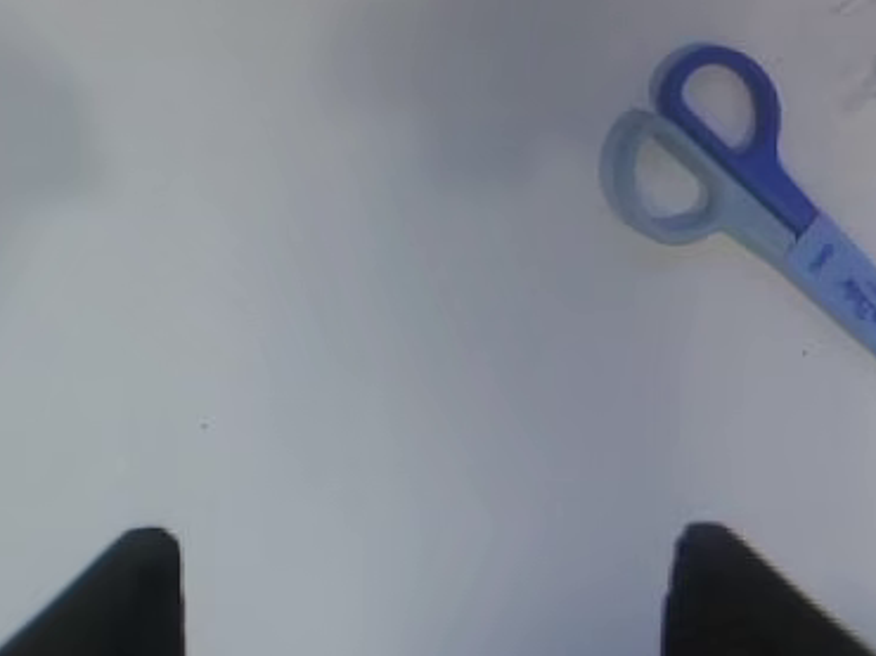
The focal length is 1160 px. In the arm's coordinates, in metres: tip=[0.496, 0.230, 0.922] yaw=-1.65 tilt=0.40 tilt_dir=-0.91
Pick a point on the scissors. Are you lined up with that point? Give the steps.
Scissors: pixel (754, 202)
Spot straight below the gripper: (218, 376)
Offset right in the image ≈ 0.135 m
Offset up in the image ≈ 0.040 m
Image right, in the arm's axes = (cos(yaw), sin(yaw)) = (cos(-1.65), sin(-1.65)) = (-0.079, -0.997)
Image up, in the arm's axes = (-sin(yaw), cos(yaw)) = (0.997, -0.079)
Move = offset right × image right + offset up × image up = 0.135 × (-0.079, -0.997) + 0.040 × (0.997, -0.079) = (0.029, -0.138) m
Goal = tip + move = (0.496, 0.230) + (0.029, -0.138) = (0.525, 0.092) m
Distance to move = √(0.029² + (-0.138)²) = 0.141 m
Lined up (within 0.02 m)? 0.141 ≥ 0.02, so no
